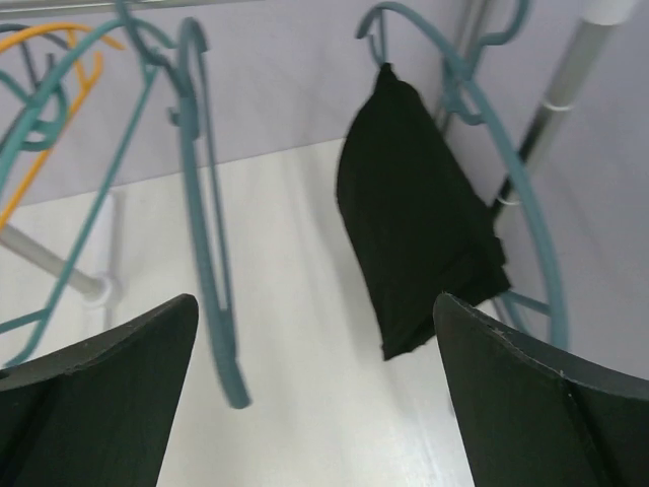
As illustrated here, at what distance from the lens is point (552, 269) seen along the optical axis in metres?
0.230

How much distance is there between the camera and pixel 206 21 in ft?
1.627

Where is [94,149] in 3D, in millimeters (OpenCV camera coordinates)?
(-371, -157, 635)

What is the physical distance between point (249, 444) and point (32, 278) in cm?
44.9

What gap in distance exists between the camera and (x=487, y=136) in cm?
61.8

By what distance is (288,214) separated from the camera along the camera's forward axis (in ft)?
2.232

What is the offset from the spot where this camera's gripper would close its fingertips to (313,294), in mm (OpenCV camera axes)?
(-13, 54, 465)

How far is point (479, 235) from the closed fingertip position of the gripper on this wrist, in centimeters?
19.2

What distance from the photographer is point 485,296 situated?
299 millimetres

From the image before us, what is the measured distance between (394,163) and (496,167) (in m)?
0.317

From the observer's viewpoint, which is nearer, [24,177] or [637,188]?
[637,188]

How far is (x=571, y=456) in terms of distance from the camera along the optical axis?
0.069 m

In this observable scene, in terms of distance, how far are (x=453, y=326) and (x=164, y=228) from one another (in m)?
0.634

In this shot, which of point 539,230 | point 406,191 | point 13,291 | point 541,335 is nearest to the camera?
point 539,230

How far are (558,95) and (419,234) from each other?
14.5cm

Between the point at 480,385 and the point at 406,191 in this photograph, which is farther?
the point at 406,191

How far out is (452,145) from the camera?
0.746 meters

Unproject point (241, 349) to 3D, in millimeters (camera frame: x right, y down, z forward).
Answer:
(-121, 150, 580)

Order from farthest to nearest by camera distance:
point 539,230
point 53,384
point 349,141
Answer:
point 349,141 → point 539,230 → point 53,384

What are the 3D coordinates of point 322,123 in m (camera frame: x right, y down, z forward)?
(-0.003, -0.219, 0.704)

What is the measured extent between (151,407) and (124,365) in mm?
23

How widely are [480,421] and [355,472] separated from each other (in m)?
0.466

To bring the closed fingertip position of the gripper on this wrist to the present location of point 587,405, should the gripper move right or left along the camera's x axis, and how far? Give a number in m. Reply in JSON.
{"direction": "right", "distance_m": 0.047}

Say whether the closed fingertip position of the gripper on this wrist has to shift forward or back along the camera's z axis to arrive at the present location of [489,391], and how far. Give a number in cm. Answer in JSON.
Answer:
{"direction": "back", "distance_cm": 4.7}

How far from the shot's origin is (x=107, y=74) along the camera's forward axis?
1.735 ft

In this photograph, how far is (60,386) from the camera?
0.071m
